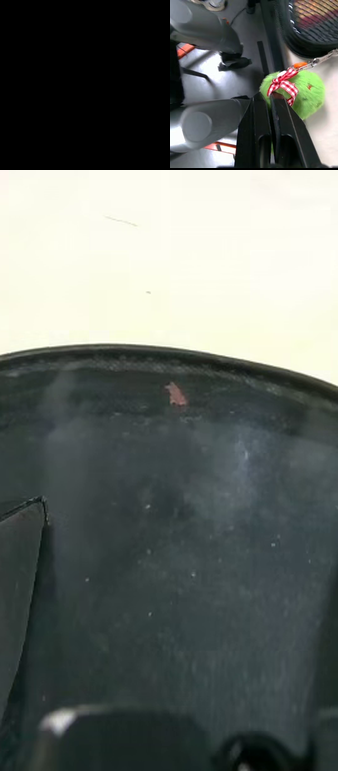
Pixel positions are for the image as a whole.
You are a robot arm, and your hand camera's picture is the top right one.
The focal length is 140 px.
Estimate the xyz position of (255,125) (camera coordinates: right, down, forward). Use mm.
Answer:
(1, 20, 66)

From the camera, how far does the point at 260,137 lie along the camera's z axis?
0.200ft

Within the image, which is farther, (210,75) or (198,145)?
(210,75)

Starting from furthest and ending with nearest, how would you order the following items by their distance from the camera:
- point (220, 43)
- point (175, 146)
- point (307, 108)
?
point (220, 43)
point (175, 146)
point (307, 108)

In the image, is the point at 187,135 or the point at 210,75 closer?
the point at 187,135

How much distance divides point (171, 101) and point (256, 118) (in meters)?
0.235

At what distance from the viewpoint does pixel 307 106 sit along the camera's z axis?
104 millimetres

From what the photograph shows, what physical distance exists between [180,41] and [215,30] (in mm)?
99

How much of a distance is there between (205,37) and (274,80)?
0.304 metres

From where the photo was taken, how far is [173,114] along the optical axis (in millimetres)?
243

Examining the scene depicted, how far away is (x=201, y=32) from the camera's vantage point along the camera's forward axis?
1.048 ft

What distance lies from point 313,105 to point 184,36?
28.6 centimetres

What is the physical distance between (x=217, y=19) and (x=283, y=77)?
34.2cm

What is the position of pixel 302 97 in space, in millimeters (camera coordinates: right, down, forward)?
(36, 10, 103)

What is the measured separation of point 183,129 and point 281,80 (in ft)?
0.685

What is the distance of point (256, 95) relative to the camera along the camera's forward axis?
0.285 feet

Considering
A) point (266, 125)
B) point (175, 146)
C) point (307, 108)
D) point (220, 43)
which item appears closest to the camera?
point (266, 125)

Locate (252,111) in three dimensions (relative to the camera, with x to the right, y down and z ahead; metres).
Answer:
(-0.001, 0.015, 0.076)

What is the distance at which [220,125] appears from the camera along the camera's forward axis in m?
0.294

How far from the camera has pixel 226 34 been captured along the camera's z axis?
0.424m

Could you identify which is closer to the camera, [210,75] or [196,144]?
[196,144]

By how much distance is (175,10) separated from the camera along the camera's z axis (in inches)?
9.99

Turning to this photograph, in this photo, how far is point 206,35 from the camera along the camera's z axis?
0.339 metres
